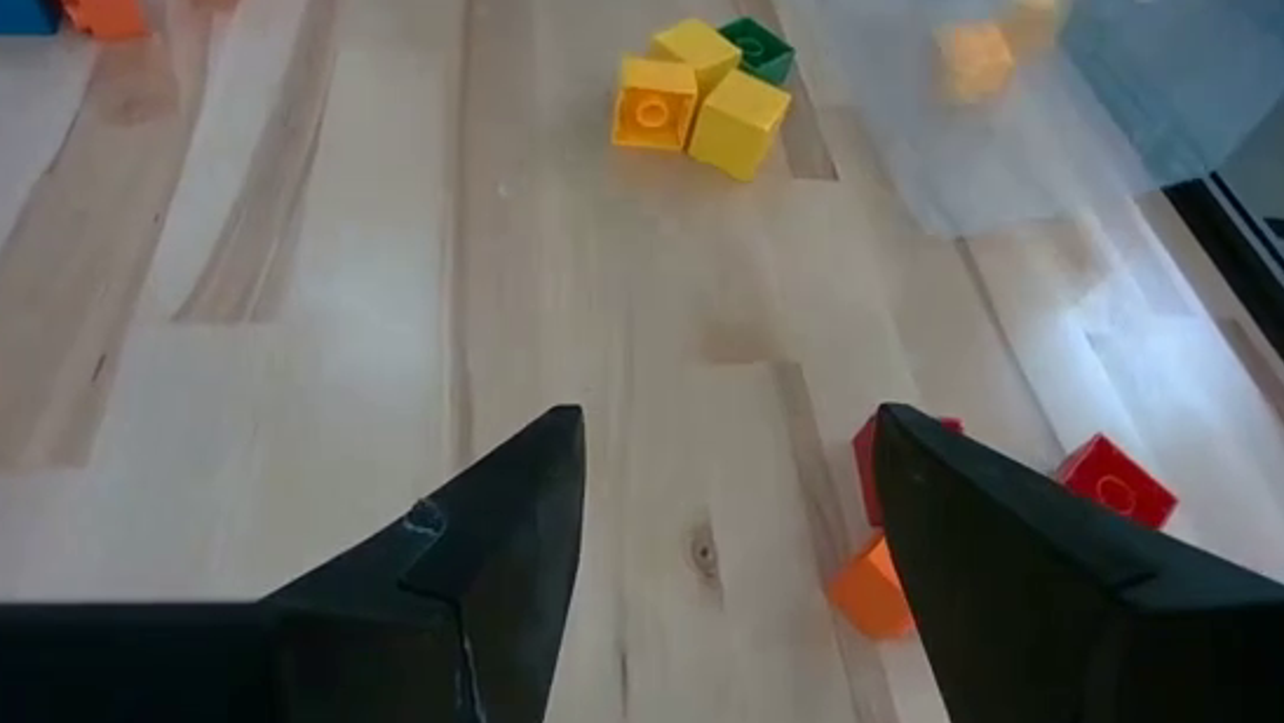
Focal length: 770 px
[request] If a cursor that belongs on the yellow block at column 660, row 88 sat on the red studded block at column 1104, row 475 instead, which way would it be off, right or left?
[reply] right
[request] With a gradient filter shading the lower part of the frame, which of the red studded block at column 1104, row 475 or the yellow block at column 660, row 88 receives heavier shading?
[reply] the red studded block
[request] If the robot exchanged the positions of the yellow block at column 660, row 88 and the red studded block at column 1104, row 475, would the red studded block at column 1104, row 475 appear on the right or left of the yellow block at column 660, row 88?
[reply] left
